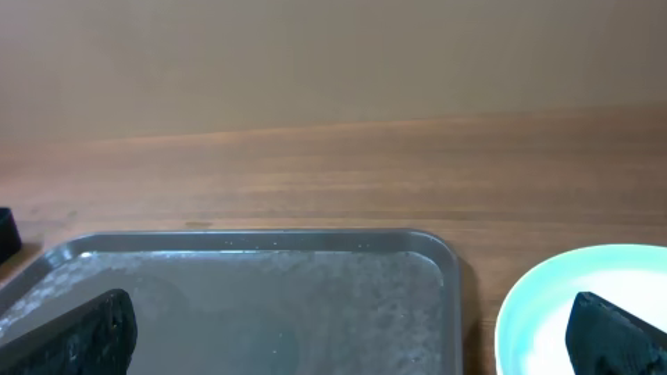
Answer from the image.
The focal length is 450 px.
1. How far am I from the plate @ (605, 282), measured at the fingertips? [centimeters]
26.7 centimeters
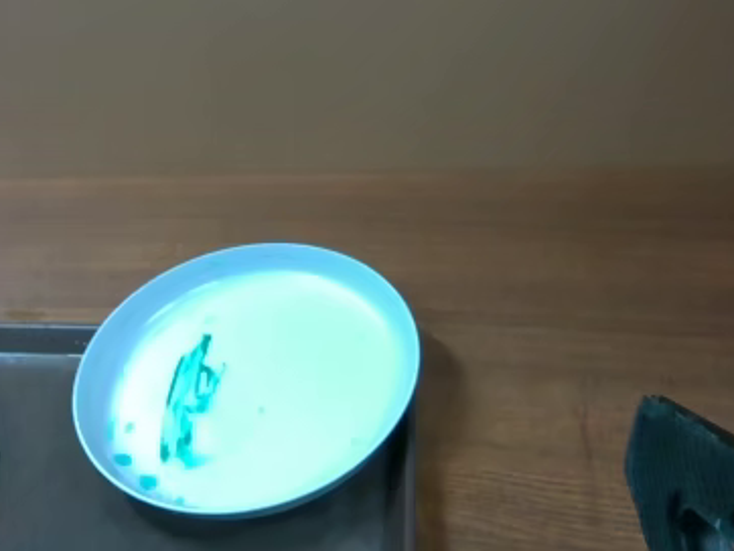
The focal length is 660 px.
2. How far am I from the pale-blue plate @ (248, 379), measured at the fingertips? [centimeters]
27.3 centimeters
